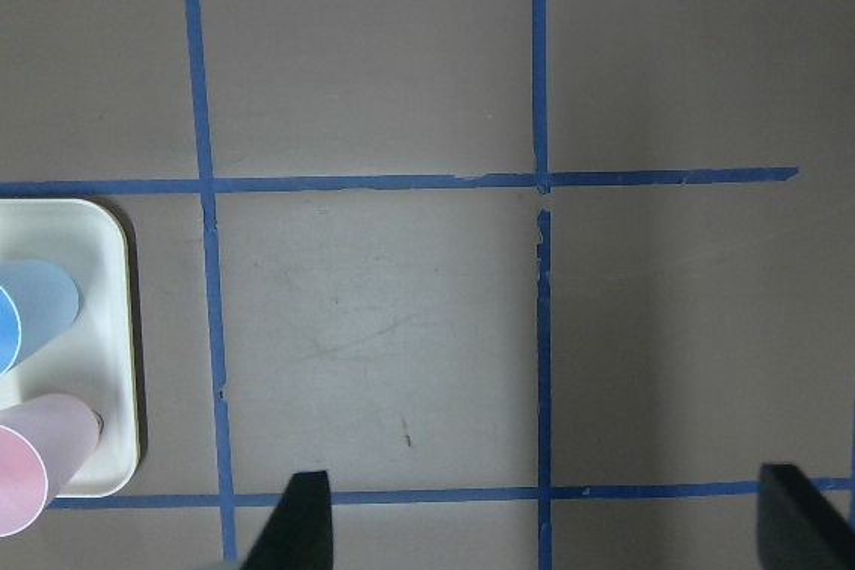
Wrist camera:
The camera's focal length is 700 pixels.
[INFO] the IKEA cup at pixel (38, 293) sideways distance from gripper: left: 0.308 metres
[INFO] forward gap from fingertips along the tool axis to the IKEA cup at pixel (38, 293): 0.293 metres
